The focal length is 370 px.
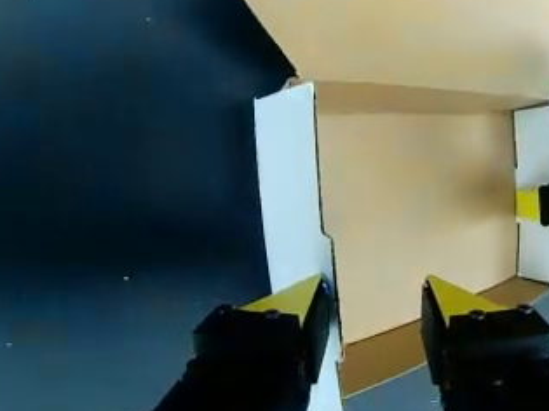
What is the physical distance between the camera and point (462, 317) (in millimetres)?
79

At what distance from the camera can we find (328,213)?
0.628ft

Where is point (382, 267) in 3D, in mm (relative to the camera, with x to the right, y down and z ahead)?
(61, 37, 207)

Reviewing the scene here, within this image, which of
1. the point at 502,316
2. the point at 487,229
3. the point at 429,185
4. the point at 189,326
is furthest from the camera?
the point at 487,229

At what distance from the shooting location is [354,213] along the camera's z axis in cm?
19.6

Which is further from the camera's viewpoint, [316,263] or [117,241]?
[117,241]

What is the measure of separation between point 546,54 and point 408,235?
0.139 m

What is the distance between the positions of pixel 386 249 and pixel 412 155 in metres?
0.058

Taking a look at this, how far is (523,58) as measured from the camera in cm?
15.5

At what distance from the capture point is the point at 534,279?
229 mm

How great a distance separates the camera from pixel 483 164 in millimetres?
223

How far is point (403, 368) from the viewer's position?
0.586 ft

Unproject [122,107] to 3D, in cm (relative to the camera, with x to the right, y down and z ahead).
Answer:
(-7.2, -4.1, 15.7)

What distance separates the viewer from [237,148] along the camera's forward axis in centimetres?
17.6

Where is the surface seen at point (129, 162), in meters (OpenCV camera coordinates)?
(-0.068, -0.017, 0.162)

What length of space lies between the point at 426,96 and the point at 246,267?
12.7 cm

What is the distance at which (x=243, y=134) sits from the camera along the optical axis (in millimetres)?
175

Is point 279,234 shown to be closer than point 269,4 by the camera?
No

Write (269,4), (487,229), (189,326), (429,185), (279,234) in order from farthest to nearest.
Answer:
(487,229) > (429,185) > (189,326) > (279,234) > (269,4)

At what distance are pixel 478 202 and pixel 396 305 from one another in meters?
0.092

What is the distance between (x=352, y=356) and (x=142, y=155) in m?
0.151

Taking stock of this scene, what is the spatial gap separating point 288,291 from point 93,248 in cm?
10.4

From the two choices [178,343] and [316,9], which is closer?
[316,9]
